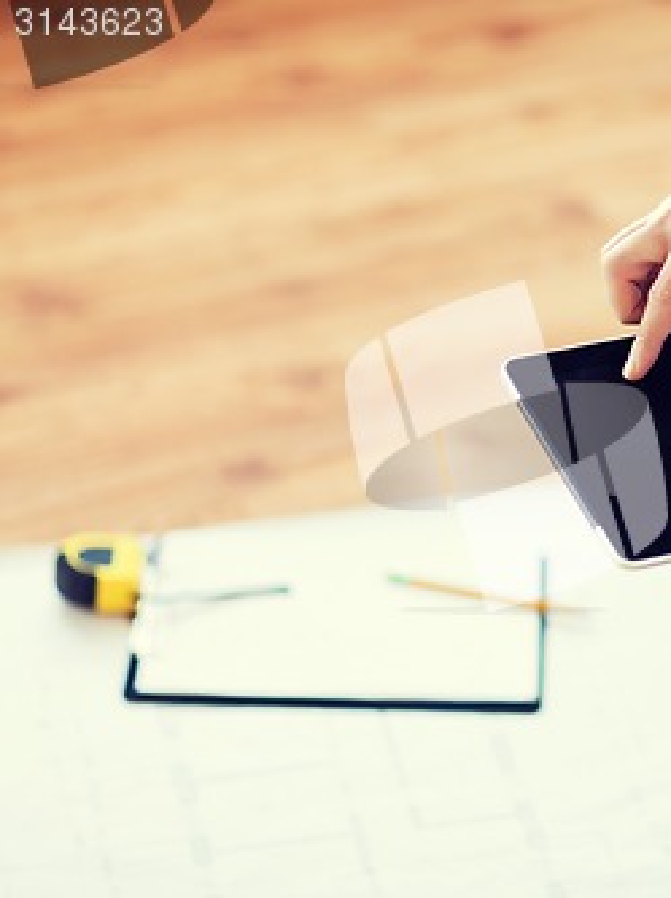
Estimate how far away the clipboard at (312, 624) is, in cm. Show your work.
Opposite edges: (136, 608), (549, 621)
Real size parallel to the image plane ≈ 33.1 cm
Size in the image = √((549 − 136)² + (621 − 608)²) = 413 px
Focal length ≈ 3300 px
Depth = focal length × real size ÷ size in the image = 3300 × 33.1 ÷ 413 = 264.5 cm
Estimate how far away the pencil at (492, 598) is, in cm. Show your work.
Opposite edges: (389, 578), (584, 611)
Real size parallel to the image plane ≈ 16.1 cm
Size in the image = √((584 − 389)² + (611 − 578)²) = 198 px
Depth = focal length × real size ÷ size in the image = 3300 × 16.1 ÷ 198 = 268.3 cm
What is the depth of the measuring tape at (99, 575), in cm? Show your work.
Opposite edges: (54, 566), (145, 566)
Real size parallel to the image plane ≈ 7.3 cm
Size in the image = 145 − 54 = 91 px
Depth = focal length × real size ÷ size in the image = 3300 × 7.3 ÷ 91 = 264.7 cm
